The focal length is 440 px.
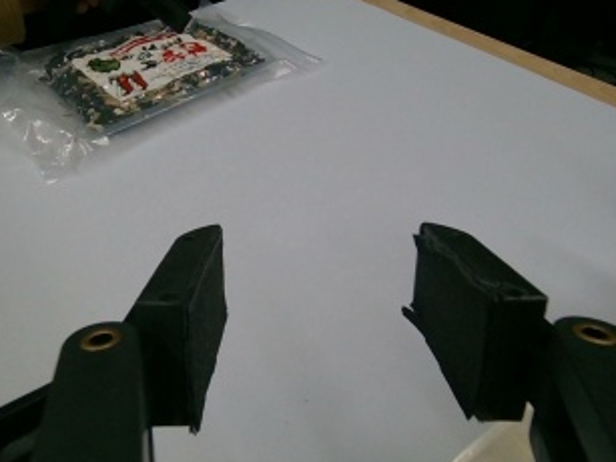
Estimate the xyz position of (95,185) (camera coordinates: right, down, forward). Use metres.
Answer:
(-0.153, -0.032, 0.305)

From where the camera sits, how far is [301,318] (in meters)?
0.230

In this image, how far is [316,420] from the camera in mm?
194

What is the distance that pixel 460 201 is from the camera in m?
0.292

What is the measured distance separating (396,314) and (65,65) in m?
0.379

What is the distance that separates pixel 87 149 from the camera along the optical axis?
12.72 inches

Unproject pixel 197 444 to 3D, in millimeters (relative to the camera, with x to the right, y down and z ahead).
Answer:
(-48, 92, 186)

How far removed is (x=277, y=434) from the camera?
19.0 cm

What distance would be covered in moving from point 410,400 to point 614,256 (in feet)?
0.514

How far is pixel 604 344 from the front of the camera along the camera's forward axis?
0.219 feet

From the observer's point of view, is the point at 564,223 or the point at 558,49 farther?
the point at 558,49

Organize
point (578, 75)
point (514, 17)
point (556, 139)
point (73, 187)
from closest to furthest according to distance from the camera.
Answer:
point (73, 187)
point (556, 139)
point (578, 75)
point (514, 17)

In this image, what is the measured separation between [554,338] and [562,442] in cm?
1.5

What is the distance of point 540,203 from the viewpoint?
0.292m

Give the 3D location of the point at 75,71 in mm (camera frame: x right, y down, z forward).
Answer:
(-216, -148, 389)

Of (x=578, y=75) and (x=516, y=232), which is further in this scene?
(x=578, y=75)

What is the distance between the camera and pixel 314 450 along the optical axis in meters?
0.186

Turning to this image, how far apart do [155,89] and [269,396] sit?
0.288 metres

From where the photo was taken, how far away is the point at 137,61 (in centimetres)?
40.3

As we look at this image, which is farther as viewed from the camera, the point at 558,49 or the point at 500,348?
the point at 558,49

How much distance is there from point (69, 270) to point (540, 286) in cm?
27.0

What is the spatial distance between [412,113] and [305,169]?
11.5 centimetres

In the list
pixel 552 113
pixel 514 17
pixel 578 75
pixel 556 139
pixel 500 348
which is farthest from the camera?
pixel 514 17
